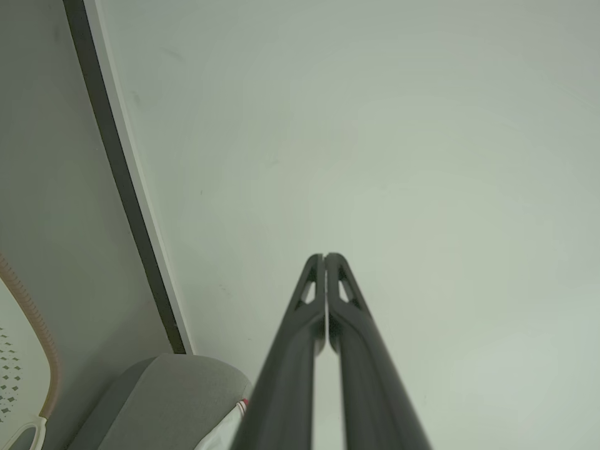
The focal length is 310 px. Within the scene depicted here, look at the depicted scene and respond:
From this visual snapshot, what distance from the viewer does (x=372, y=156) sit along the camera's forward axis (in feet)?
2.15

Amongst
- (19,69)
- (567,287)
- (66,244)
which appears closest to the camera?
(19,69)

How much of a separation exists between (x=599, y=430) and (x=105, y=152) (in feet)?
6.14

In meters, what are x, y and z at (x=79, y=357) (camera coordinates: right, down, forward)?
(-0.453, 0.272, 0.625)

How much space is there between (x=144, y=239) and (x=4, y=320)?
0.44 meters

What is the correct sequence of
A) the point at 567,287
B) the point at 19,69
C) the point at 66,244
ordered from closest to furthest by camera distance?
the point at 19,69 < the point at 66,244 < the point at 567,287

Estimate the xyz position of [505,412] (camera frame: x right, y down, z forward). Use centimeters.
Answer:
(74.4, 67.8, 100.0)

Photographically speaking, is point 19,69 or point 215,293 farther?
point 215,293

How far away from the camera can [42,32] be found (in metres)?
0.54

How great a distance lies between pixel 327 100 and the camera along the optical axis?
613 millimetres

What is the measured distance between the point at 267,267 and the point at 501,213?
0.59 metres

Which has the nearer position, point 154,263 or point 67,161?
point 67,161

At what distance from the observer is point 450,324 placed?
843 mm

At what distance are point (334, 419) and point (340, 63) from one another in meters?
1.12

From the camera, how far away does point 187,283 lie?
86.5cm

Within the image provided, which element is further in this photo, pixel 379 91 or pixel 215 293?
pixel 215 293

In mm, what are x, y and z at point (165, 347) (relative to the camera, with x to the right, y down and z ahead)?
(-420, 387, 957)

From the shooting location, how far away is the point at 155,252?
80.9 cm

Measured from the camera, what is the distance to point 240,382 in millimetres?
682

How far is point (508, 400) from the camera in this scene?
3.188ft

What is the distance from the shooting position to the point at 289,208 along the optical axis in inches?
28.68

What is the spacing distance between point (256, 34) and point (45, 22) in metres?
0.37

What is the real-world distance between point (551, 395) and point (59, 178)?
151.8 centimetres
